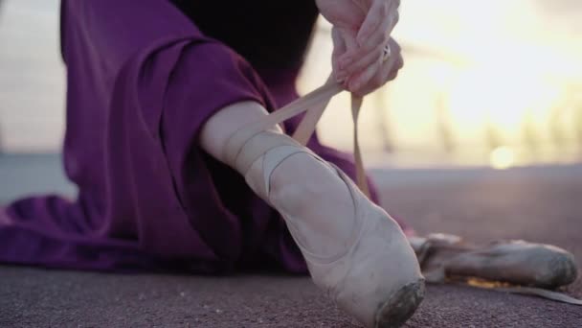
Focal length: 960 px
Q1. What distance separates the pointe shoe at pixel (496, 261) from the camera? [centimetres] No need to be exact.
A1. 124

